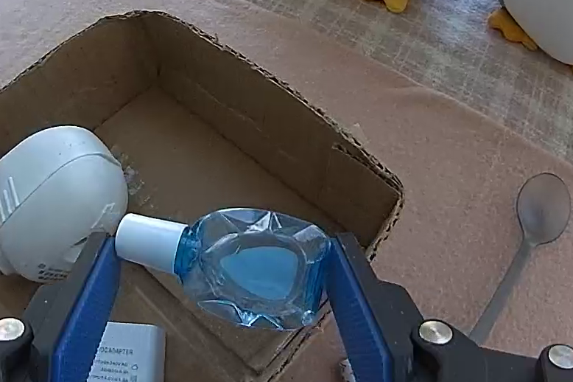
Q: After spinning the image a half circle, would the white charger lie right or left of centre?
A: right
Q: Suppose someone stood far beyond both objects, looking straight back toward the camera. Which would be farther from them, the white charger or the blue bottle at (x=248, y=265)?
A: the blue bottle
Q: Shifting the blue bottle at (x=248, y=265) which way, right or left in the camera view, would widen the horizontal gap between it and the white charger?
A: right
Q: Using a heat-style depth colormap where near is light and far is dark, would the blue bottle at (x=248, y=265) or the white charger be the lighter patch? Answer the white charger or the blue bottle at (x=248, y=265).
A: the blue bottle
